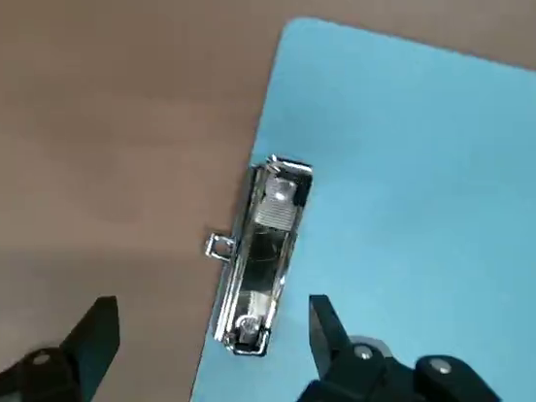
Question: Is the clip at a distance of less than 20 millimeters from the tips of the gripper fingers? Reply YES or NO.
Answer: NO.

